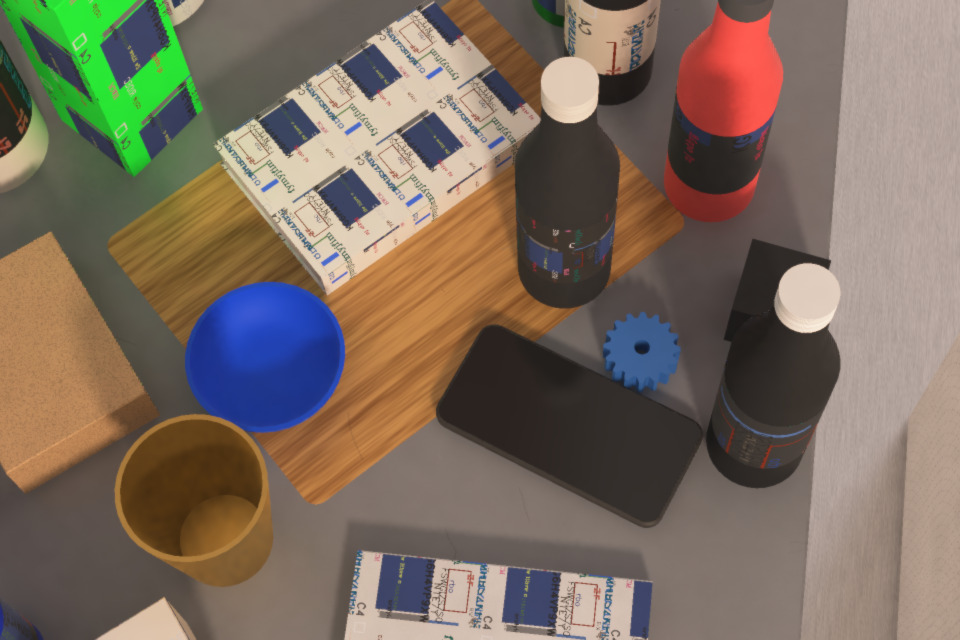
Operator: Please tell me how long the phone is. Answer in cm.
Robot: 15.4 centimetres
Operator: Distance of the phone from the lens in cm?
Robot: 104.9 centimetres
Operator: Width of the gear greater than 7 centimetres?
Robot: no
Operator: distance from camera to the gear in cm?
Robot: 106.1 centimetres
